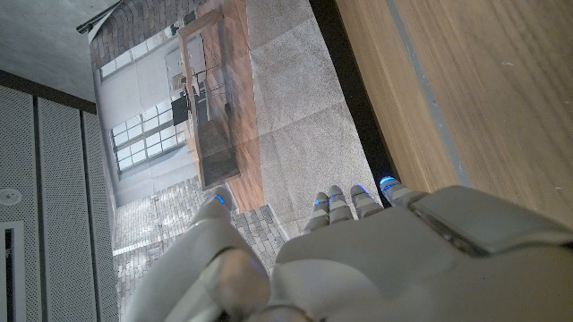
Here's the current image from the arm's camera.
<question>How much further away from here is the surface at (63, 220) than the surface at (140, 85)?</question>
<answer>Approximately 0.306 metres</answer>
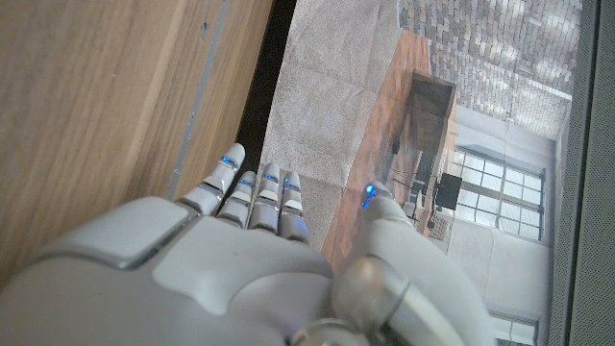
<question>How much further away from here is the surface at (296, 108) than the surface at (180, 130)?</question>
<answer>Approximately 0.246 metres</answer>
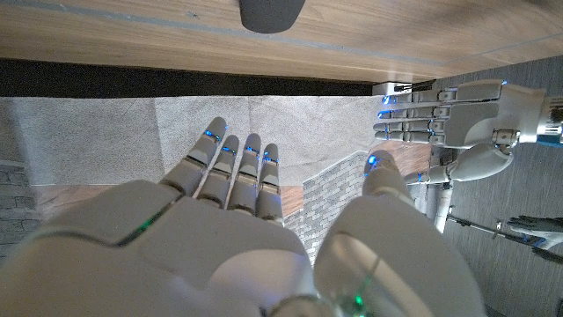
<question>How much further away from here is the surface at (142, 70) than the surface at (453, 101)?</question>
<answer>Approximately 0.165 metres</answer>
